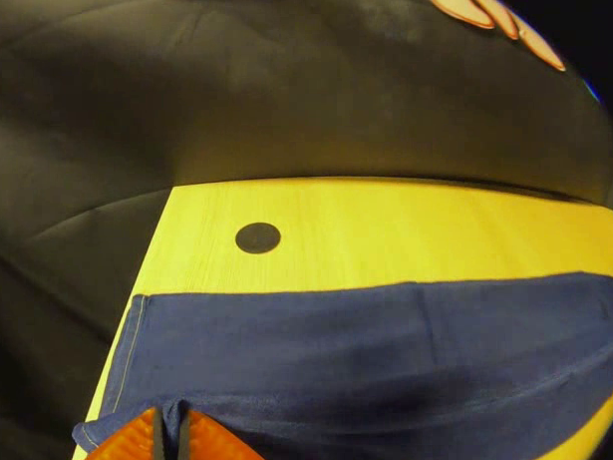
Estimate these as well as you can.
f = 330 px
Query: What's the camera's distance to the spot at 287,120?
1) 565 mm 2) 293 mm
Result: 2) 293 mm
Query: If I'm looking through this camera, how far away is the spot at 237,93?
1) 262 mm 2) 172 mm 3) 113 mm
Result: 1) 262 mm
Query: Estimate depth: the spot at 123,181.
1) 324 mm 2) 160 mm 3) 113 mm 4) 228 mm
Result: 1) 324 mm
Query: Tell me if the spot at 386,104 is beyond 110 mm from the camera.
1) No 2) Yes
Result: 2) Yes
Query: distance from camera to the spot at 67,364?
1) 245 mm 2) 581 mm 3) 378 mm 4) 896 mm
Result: 3) 378 mm
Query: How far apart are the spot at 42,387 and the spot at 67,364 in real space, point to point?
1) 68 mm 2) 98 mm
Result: 1) 68 mm
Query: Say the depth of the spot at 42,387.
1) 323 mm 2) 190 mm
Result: 1) 323 mm
